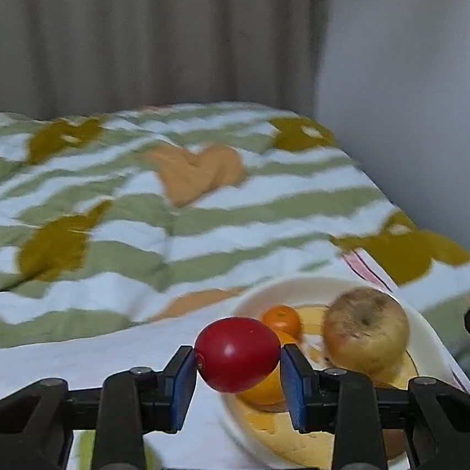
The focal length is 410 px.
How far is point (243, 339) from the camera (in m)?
0.146
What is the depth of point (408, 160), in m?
0.994
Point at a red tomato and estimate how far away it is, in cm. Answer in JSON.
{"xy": [236, 349], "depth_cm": 14.3}
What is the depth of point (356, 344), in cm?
29.5
